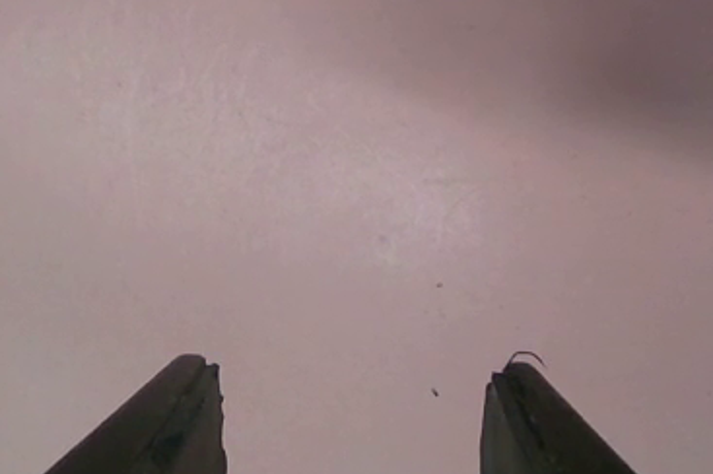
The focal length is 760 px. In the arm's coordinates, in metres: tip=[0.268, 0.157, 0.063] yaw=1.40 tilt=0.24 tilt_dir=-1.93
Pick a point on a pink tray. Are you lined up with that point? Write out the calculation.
Pink tray: pixel (408, 57)
Spot straight below the gripper: (422, 215)
Offset right in the picture ≈ -0.003 m
Offset up in the picture ≈ 0.030 m
Picture right, in the arm's axes = (cos(yaw), sin(yaw)) = (cos(1.40), sin(1.40)) = (0.170, 0.985)
Picture up, in the arm's axes = (-sin(yaw), cos(yaw)) = (-0.985, 0.170)
Move = offset right × picture right + offset up × picture up = -0.003 × (0.170, 0.985) + 0.030 × (-0.985, 0.170) = (-0.030, 0.002) m
Goal = tip + move = (0.268, 0.157) + (-0.030, 0.002) = (0.238, 0.159) m
Distance to move = √((-0.030)² + 0.002²) = 0.030 m
Lined up (within 0.02 m)? 0.030 ≥ 0.02, so no
